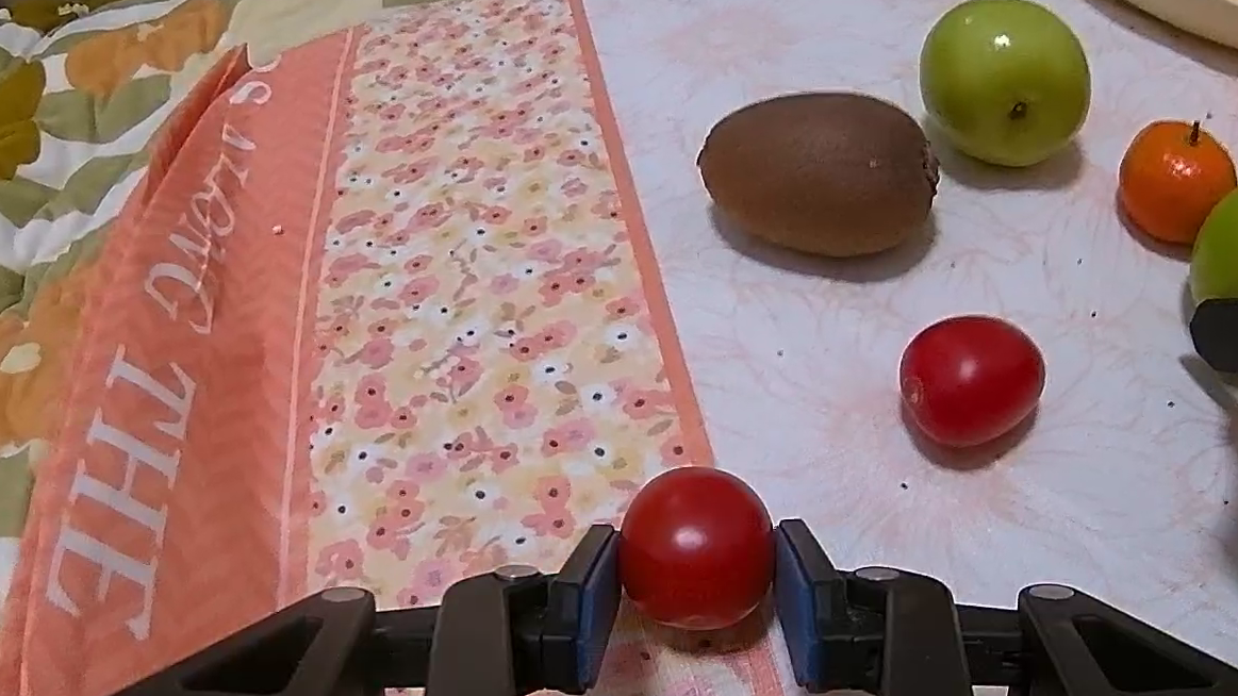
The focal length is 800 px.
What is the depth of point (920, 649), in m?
0.086
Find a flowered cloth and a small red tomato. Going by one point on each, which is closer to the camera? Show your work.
Flowered cloth: at (459, 264), depth: about 23.8 cm
Small red tomato: at (695, 546), depth: about 14.1 cm
Depths: 14.1 < 23.8
Closer to the camera: small red tomato
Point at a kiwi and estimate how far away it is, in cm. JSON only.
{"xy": [818, 174], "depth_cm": 20.0}
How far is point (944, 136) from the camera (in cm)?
24.8
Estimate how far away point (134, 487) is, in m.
0.155
